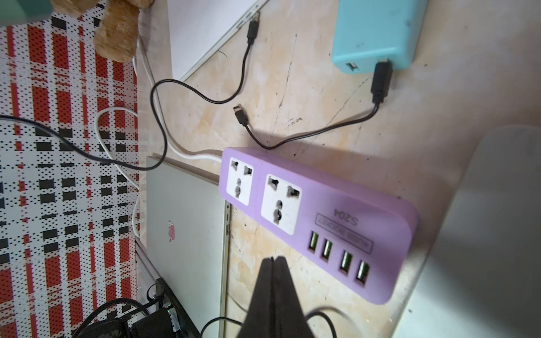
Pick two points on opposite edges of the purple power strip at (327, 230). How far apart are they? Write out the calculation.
Real size ≈ 15.0 cm
Edges: (221, 193), (405, 257)
Size in the image = √((405 - 221)² + (257 - 193)²) = 195 px
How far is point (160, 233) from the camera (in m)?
0.384
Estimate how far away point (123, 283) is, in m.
0.571
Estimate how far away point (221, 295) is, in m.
0.239
